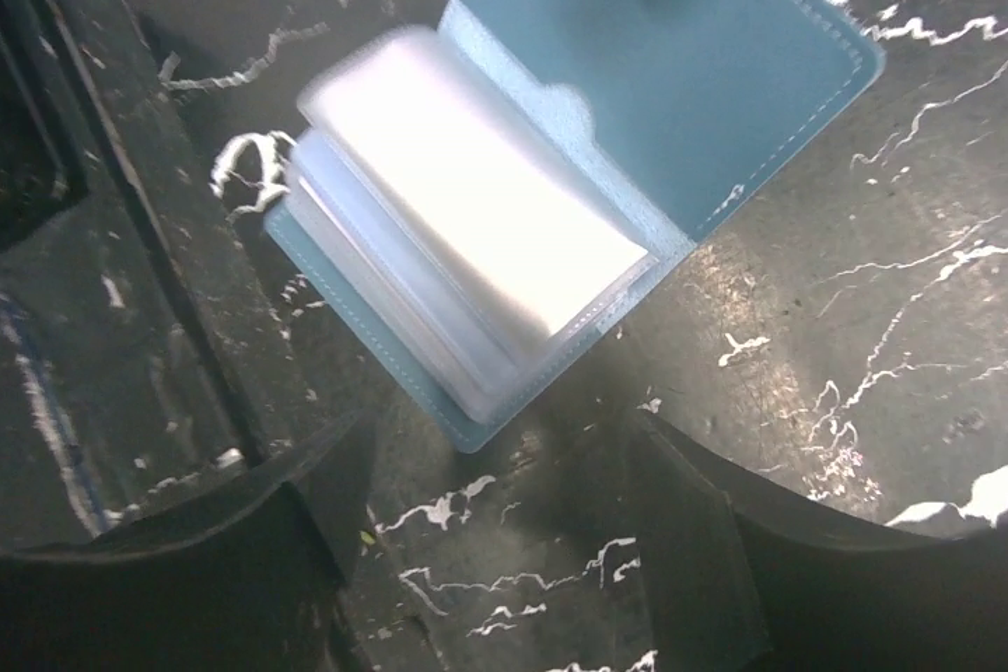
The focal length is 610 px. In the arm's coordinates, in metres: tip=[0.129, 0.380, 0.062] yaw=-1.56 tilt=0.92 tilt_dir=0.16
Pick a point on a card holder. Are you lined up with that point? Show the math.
Card holder: at (510, 189)
Going straight down, the gripper lands at: (497, 404)
Error right in the picture ~ 0.006 m
Error up in the picture ~ 0.062 m
Picture right, in the arm's axes = (cos(yaw), sin(yaw)) = (cos(-1.56), sin(-1.56)) = (0.011, -1.000)
Picture up, in the arm's axes = (-sin(yaw), cos(yaw)) = (1.000, 0.011)
Move = error right * picture right + error up * picture up = 0.006 * (0.011, -1.000) + 0.062 * (1.000, 0.011) = (0.062, -0.005) m
New position = tip + move = (0.129, 0.380) + (0.062, -0.005) = (0.191, 0.375) m
Length of the move = sqrt(0.062**2 + (-0.005)**2) = 0.062 m
Lined up (within 0.02 m)? 0.062 >= 0.02, so no
